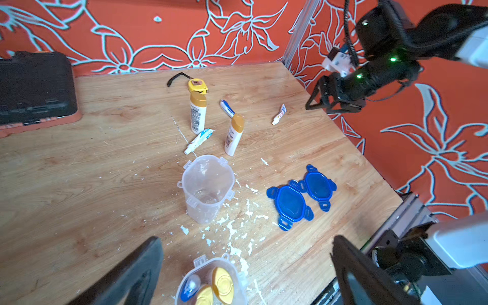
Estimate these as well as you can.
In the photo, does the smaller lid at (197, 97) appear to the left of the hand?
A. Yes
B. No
A. Yes
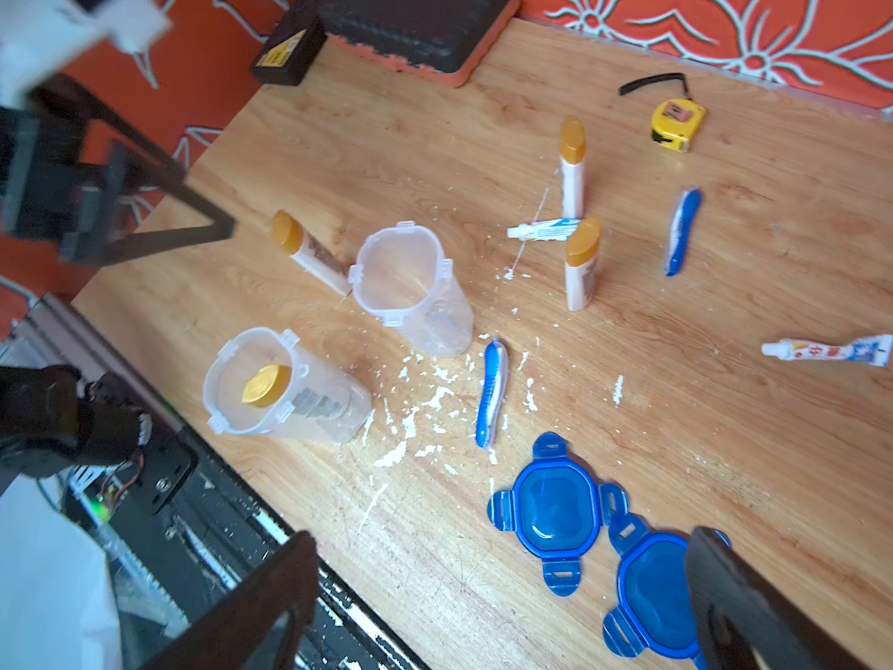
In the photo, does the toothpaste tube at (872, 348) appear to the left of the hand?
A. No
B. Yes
A. No
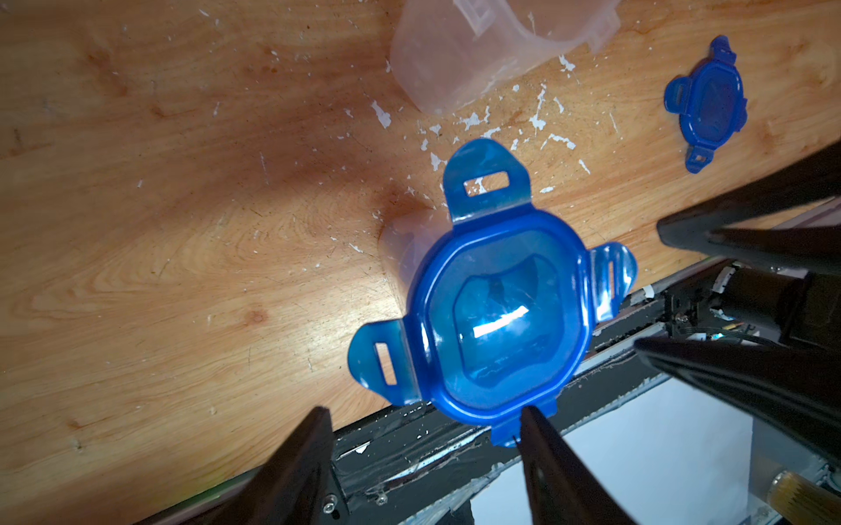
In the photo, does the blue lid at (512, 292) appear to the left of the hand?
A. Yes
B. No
B. No
